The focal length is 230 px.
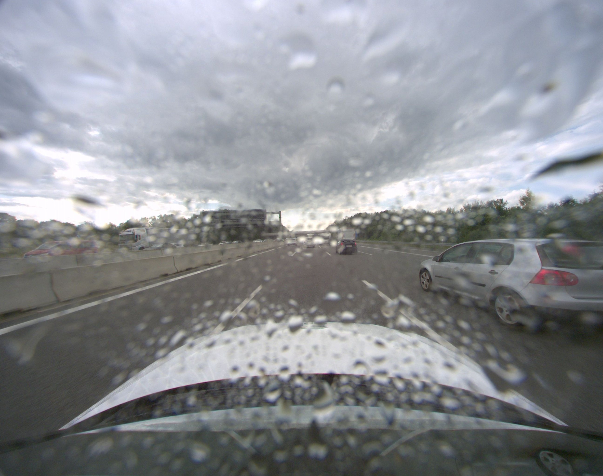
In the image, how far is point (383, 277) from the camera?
846 centimetres

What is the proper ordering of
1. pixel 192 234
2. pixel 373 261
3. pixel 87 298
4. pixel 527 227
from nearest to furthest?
1. pixel 87 298
2. pixel 373 261
3. pixel 527 227
4. pixel 192 234

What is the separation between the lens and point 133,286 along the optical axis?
7384mm

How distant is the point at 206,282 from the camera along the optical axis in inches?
317

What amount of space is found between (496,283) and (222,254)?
15977 millimetres

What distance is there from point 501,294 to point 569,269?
119 cm

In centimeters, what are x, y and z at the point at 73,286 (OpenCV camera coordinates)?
(-628, 134, 609)

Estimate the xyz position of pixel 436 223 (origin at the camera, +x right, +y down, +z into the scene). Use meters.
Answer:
(28.27, -2.77, 48.77)

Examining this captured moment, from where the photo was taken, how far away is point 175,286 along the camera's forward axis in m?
7.29

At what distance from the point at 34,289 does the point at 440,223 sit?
5382cm

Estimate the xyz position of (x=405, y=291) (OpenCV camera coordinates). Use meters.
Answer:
(2.76, 1.50, 6.27)

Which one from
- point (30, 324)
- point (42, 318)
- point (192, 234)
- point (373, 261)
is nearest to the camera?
point (30, 324)

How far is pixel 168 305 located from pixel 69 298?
2.96 meters

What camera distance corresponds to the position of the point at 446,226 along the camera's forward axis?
44560mm

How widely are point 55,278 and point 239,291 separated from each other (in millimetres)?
4524

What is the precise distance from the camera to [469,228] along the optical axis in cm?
4290

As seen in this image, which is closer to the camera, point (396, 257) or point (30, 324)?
point (30, 324)

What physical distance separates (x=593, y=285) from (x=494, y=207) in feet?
161

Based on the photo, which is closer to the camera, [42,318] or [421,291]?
[42,318]

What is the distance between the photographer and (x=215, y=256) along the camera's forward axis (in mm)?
15346

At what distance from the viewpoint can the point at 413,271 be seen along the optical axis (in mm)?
10186

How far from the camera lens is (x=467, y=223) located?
4374cm

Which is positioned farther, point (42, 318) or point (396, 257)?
point (396, 257)
